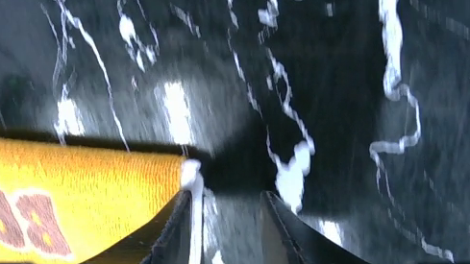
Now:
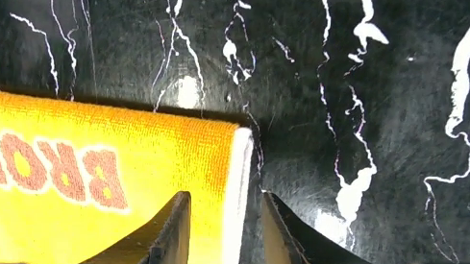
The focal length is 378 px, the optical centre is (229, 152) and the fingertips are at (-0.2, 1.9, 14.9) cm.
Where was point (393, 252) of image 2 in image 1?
[350, 238]
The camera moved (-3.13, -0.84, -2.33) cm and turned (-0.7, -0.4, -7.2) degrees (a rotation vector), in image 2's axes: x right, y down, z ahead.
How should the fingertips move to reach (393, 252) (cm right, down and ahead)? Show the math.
Same point in image 1: (350, 238)
Lens distortion: small
Without the rotation = (350, 238) rotated by (0.7, 0.4, 7.2) degrees = (341, 248)
Shift in x = 341 - 393 = -52 px
Pixels from centre = 341 - 229 = 112 px
Depth = (focal length * move right - pixels from centre * move ahead) / shift = (378 * (-3.13) - 112 * (-2.33)) / (-52) = (-1183.14 - (-260.96)) / (-52) = -922.18 / (-52) = 17.7 cm
Right of the camera = (x - centre x) * depth / focal length = (393 - 229) * 17.7 / 378 = 7.7 cm
Down from the camera = (y - centre y) * depth / focal length = (252 - 152) * 17.7 / 378 = 4.7 cm
From the fingertips = (right, down, depth) - fingertips = (7.7, 4.7, 17.7) - (-0.2, 1.9, 14.9) = (7.9, 2.8, 2.8) cm
If I closed now, would that point be between the fingertips? no
